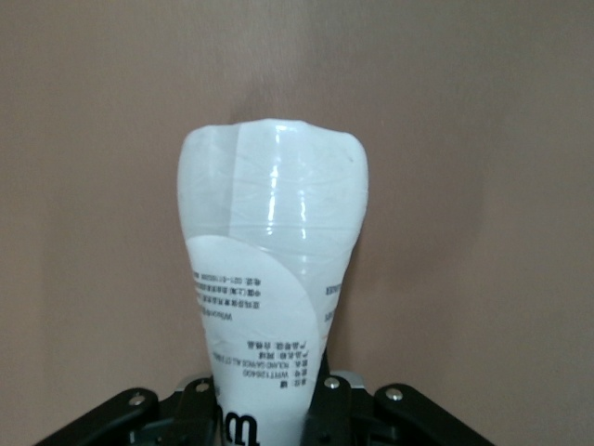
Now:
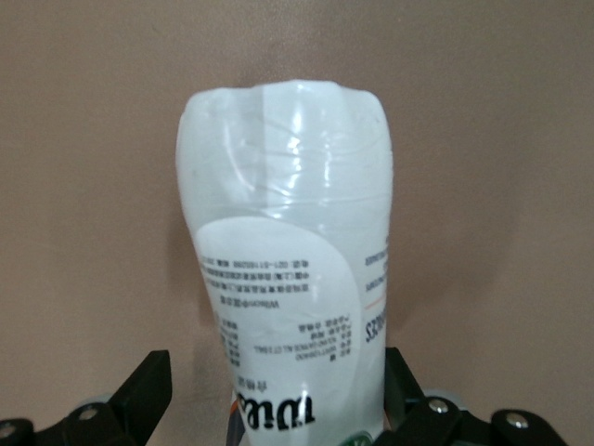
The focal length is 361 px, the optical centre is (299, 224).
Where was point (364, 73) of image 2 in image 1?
hidden
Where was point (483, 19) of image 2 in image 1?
[454, 122]
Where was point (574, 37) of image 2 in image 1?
[531, 140]
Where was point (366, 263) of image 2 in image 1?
moved
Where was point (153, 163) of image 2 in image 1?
[156, 240]
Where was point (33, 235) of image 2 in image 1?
[41, 303]
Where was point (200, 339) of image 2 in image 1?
hidden
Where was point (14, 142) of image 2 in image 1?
[25, 219]
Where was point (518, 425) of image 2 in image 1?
on the gripper
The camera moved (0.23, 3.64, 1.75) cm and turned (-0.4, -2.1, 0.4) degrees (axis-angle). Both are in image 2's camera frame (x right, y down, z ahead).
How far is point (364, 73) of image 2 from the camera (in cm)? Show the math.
In image 1: hidden, so can't triangulate
Estimated depth: about 15.9 cm
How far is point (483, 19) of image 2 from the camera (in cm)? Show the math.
In image 1: (454, 122)
Lens distortion: small
Without the rotation = (454, 122) rotated by (0.4, 2.1, -0.4) degrees = (470, 116)
Disparity in y = 116 - 19 = 97 px
Pixels from centre = 116 - 224 = -108 px
Depth = (focal length * move down - pixels from centre * move ahead) / disparity = (361 * 3.64 - (-108) * 1.75) / 97 = (1314.04 - (-189)) / 97 = 1503.04 / 97 = 15.5 cm
